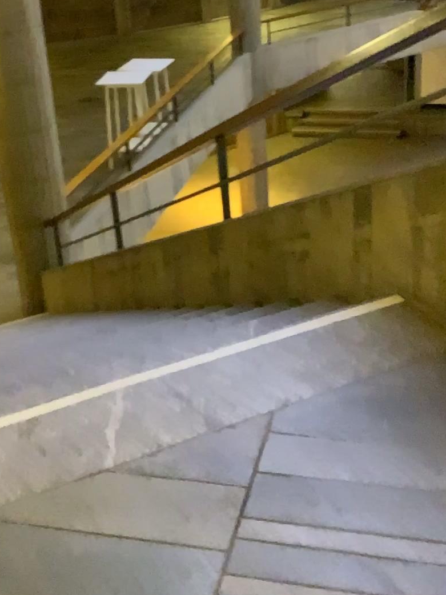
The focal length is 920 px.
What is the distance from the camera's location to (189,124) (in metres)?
4.09

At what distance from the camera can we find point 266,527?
2.03m

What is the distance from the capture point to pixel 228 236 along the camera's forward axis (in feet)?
13.4

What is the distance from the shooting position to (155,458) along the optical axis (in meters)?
2.26

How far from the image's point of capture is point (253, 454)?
225cm

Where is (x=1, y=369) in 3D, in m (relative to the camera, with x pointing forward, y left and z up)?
(3.60, 0.87, -0.28)

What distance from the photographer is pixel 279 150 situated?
11.9 ft

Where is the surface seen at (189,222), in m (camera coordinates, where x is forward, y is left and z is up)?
(4.57, 0.17, 0.37)

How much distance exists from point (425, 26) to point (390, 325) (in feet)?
2.94

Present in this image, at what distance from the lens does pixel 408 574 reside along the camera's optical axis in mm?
1890

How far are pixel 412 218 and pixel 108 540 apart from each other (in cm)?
134

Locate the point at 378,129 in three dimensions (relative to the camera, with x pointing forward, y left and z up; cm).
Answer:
(303, -52, 56)

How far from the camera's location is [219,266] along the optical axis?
13.7 ft

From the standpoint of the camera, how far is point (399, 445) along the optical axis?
2.25 meters
